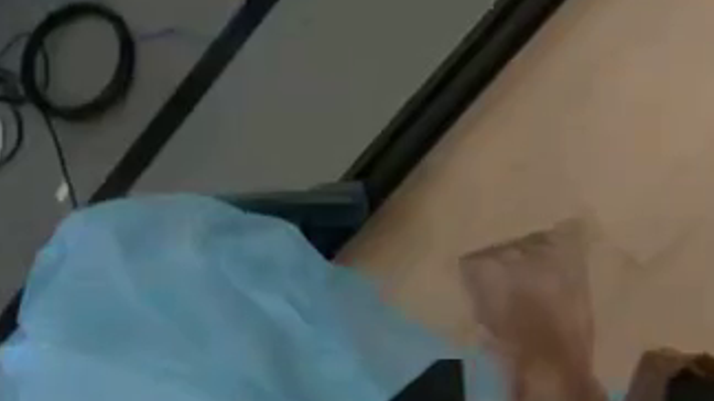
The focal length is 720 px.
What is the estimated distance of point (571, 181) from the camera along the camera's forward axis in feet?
1.172

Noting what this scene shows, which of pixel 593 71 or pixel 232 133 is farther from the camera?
pixel 232 133

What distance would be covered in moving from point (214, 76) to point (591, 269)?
4.769ft

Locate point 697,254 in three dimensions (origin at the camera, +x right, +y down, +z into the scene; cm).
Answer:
(16.3, 2.5, 31.8)

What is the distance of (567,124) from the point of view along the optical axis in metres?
0.364

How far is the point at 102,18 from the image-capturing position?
6.203ft

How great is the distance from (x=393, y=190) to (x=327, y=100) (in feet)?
3.799

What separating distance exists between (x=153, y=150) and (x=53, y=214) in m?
0.311

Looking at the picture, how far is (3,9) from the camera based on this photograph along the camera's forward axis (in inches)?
80.90

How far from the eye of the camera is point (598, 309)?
33.6cm

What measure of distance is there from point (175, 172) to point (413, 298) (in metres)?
1.384

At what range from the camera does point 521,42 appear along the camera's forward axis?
0.384 metres

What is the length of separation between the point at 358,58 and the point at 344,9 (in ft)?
0.381

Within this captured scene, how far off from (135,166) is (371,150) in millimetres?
1446

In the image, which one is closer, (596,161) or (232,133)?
(596,161)

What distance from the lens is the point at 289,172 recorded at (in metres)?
1.557

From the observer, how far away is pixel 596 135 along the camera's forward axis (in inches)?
13.99

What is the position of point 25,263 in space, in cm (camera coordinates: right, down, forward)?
(-77.4, 15.8, 186.9)

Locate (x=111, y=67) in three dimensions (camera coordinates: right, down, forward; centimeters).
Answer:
(-56.0, -30.6, 184.8)

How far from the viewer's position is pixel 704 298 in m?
0.312

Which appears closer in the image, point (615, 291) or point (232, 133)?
point (615, 291)
